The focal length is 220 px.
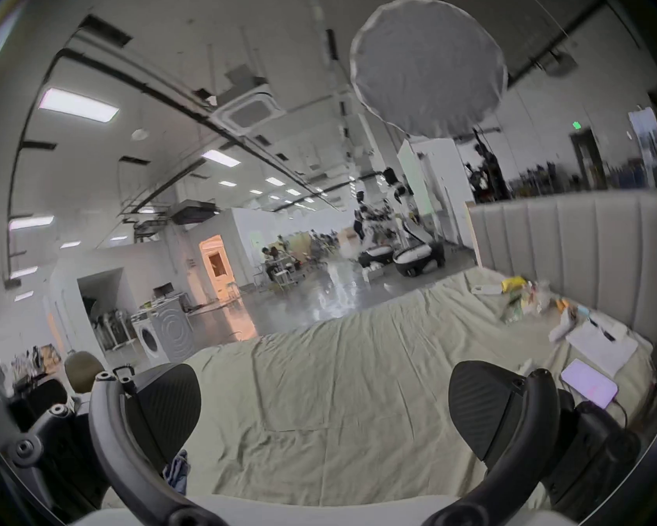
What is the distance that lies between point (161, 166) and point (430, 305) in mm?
8022

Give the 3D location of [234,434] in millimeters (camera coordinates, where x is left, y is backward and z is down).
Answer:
(293, -519, 539)

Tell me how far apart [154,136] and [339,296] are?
6.156 m

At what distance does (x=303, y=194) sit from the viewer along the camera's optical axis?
8.027 m

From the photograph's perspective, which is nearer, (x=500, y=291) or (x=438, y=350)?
(x=438, y=350)

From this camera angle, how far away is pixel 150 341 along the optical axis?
2.170 metres

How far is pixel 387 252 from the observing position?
161.59 inches

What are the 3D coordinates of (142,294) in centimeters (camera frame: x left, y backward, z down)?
(626.5, -569.2, 110.6)

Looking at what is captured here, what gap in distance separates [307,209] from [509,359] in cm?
808.8

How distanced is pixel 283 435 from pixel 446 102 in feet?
5.221

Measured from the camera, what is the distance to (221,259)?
7643mm

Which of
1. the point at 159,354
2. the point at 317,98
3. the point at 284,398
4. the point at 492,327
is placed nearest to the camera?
the point at 492,327

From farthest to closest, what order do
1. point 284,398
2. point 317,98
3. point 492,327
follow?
point 317,98
point 284,398
point 492,327

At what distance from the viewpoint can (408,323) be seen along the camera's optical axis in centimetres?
86.8

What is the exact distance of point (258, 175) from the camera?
7642 mm

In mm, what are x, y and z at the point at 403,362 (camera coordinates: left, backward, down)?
(-238, -639, 319)

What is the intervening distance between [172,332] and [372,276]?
3109mm

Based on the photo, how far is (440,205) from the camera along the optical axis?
3.461 m

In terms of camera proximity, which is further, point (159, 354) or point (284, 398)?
point (159, 354)

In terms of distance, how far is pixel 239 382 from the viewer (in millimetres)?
844

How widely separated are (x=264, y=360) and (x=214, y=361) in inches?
17.42

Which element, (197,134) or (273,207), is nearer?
(197,134)

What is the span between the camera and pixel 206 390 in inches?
32.64
